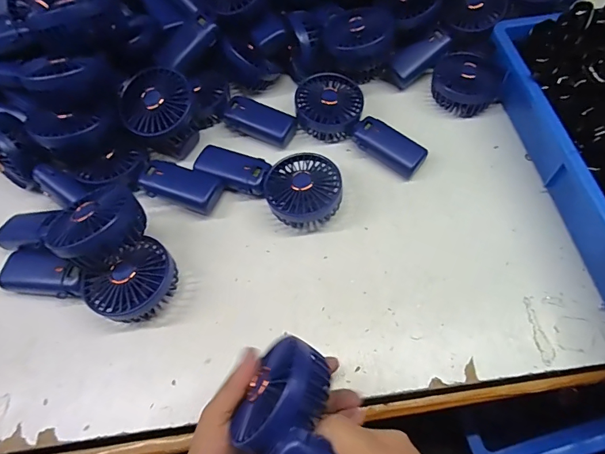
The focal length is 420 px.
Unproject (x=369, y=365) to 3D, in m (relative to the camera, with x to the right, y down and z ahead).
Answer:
(0.068, 0.138, 0.412)

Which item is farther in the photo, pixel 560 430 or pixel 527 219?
pixel 560 430

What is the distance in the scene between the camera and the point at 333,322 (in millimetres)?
436

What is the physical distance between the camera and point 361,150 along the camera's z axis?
526 millimetres

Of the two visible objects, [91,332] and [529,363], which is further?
[91,332]

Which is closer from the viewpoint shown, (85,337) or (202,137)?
(85,337)

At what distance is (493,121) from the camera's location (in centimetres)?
54.8

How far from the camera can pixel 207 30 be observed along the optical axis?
52.5 centimetres

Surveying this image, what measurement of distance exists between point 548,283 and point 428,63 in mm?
333

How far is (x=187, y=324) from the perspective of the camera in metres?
0.448

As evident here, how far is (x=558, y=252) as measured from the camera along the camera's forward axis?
45.5cm

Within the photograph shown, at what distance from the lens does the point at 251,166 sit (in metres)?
0.500

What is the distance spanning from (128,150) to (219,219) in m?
0.142

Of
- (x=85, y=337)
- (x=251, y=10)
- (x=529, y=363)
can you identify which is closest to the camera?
(x=529, y=363)

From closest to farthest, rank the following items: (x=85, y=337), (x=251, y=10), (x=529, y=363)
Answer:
(x=529, y=363) < (x=85, y=337) < (x=251, y=10)

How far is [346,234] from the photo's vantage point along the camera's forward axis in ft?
1.581

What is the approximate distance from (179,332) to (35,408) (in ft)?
0.474

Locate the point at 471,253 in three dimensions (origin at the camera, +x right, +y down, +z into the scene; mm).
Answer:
(193, 31, 462)

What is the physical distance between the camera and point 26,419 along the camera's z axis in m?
0.416

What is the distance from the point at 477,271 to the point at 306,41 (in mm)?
356

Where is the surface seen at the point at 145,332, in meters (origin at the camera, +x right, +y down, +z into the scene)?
(-0.162, 0.110, 0.448)

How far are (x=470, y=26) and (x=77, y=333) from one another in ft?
2.003

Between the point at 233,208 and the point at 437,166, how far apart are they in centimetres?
25.9
